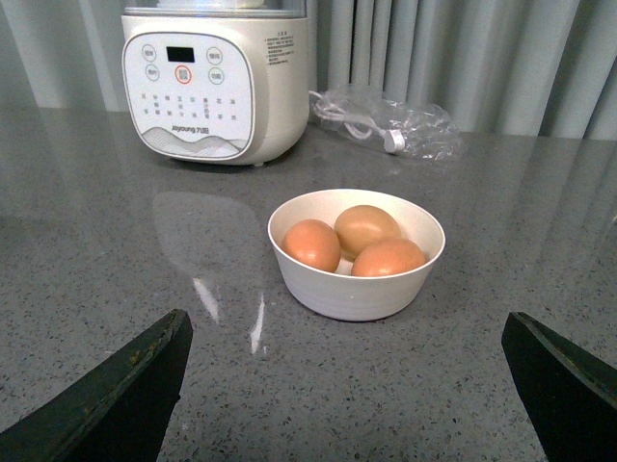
Query: whats the distance gripper tips -> the white bowl located at (352, 299)
A rough figure will do.
Result: Distance from the claw tips to the white bowl located at (352, 299) is estimated at 13cm.
